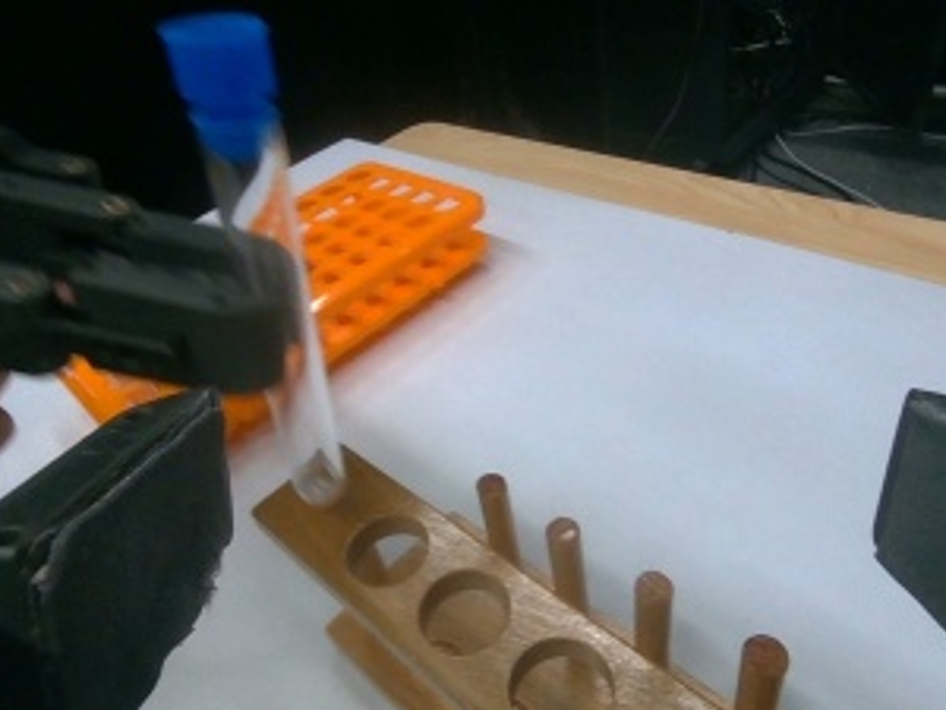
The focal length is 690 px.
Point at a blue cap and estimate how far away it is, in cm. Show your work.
Location: (219, 55)
Edges: (180, 94), (276, 76)
Span in pixels = sqrt((276 - 180)^2 + (94 - 76)^2) = 98 px
True span ≈ 1.6 cm
Distance = focal length * true span / span in pixels = 690 * 1.6 / 98 = 11.3 cm
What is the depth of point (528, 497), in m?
0.298
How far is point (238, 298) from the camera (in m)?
0.132
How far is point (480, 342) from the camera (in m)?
0.385
